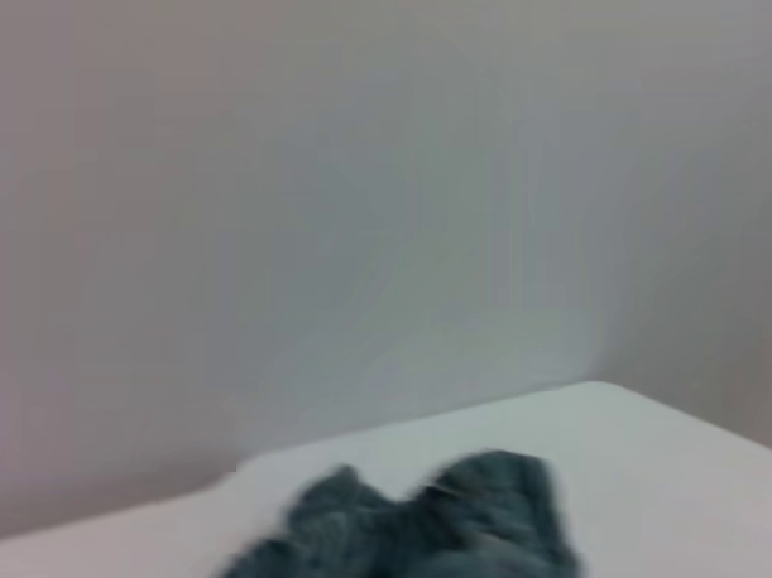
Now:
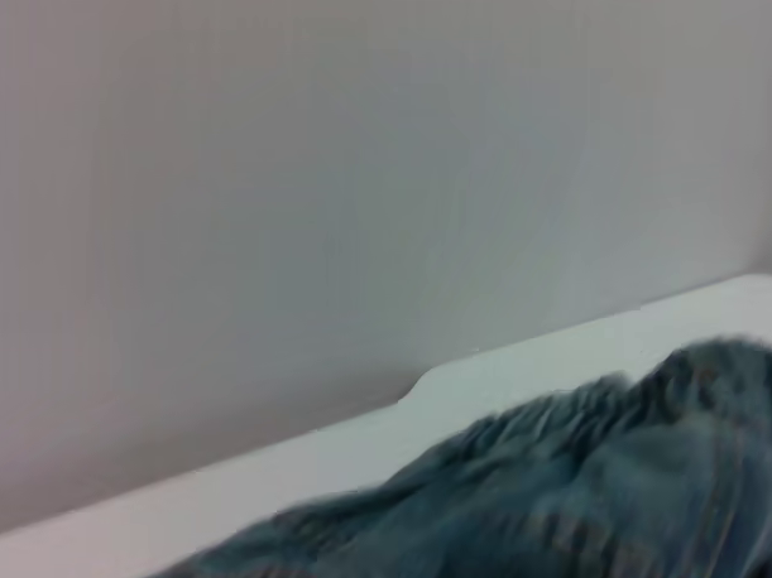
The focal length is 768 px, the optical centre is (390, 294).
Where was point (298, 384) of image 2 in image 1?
[114, 482]
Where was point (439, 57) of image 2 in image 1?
[276, 183]
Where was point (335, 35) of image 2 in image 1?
[168, 159]
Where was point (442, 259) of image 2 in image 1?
[278, 365]
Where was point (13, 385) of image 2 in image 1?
out of view
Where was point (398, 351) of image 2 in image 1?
[227, 452]
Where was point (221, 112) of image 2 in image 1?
[43, 223]
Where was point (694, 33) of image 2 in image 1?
[534, 174]
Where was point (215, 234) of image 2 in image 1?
[29, 334]
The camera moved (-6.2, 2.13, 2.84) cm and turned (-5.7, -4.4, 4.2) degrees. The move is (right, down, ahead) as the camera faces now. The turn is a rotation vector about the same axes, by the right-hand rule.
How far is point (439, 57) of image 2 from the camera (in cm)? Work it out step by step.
Match in image 1: (276, 183)
Lens distortion: small
With the camera's turn undone = (276, 183) rotated by (5.7, 4.4, -4.2) degrees = (323, 112)
Parallax in x = 323 − 439 = -116 px
Pixels from centre = 323 − 390 = -67 px
Depth = (focal length × move right − pixels from centre × move ahead) ÷ parallax = (768 × (-6.2) − (-67) × 2.84) ÷ (-116) = (-4761.6 − (-190.28)) ÷ (-116) = -4571.32 ÷ (-116) = 39.4 cm
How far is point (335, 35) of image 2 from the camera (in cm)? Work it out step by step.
Match in image 1: (168, 159)
Lens distortion: small
With the camera's turn undone = (168, 159) rotated by (5.7, 4.4, -4.2) degrees = (215, 97)
Parallax in x = 215 − 335 = -120 px
Pixels from centre = 215 − 390 = -175 px
Depth = (focal length × move right − pixels from centre × move ahead) ÷ parallax = (768 × (-6.2) − (-175) × 2.84) ÷ (-120) = (-4761.6 − (-497)) ÷ (-120) = -4264.6 ÷ (-120) = 35.5 cm
